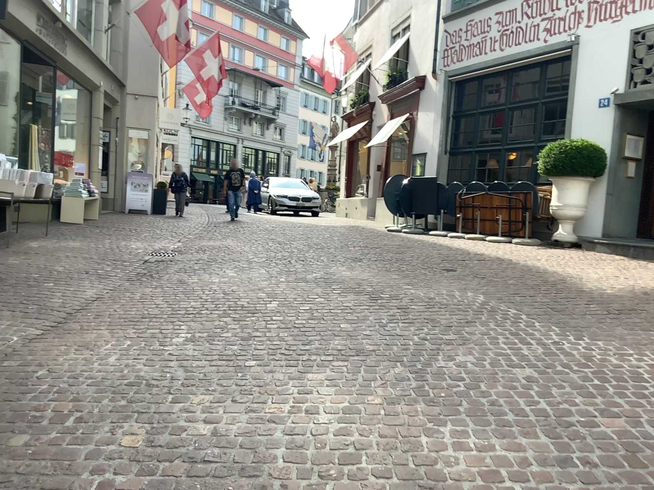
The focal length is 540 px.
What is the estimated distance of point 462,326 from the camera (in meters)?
4.22

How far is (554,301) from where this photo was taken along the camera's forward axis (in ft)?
16.1

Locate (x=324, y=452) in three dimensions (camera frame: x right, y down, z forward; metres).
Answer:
(0.01, 0.90, 2.35)

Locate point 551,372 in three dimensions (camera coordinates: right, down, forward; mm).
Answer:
(1379, 764, 3223)

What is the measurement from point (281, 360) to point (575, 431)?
1721 mm

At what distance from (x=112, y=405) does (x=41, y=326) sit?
1.66 metres

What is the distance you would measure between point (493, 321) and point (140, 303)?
9.98ft

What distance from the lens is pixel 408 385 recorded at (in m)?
3.05

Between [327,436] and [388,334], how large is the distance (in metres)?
1.64

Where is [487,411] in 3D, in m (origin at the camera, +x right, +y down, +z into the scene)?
(0.85, 0.84, 2.74)

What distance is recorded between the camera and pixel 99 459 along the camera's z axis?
2.29 m

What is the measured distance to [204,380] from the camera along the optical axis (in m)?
3.11

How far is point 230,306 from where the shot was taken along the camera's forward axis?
483 cm

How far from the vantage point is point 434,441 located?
2443 millimetres

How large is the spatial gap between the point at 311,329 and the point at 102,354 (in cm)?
150

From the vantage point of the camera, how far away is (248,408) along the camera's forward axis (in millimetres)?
2752

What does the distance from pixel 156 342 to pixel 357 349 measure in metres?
1.42

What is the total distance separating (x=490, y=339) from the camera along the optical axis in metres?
3.87
